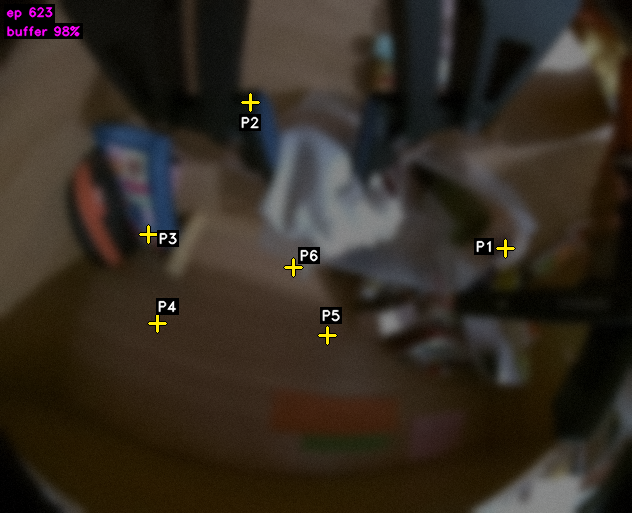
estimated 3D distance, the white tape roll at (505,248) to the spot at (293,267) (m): 0.31
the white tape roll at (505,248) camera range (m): 0.18
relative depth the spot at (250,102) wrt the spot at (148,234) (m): -0.21
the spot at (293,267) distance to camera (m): 0.40
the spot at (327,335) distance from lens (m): 0.36
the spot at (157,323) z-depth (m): 0.27
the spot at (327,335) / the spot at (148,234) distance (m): 0.30
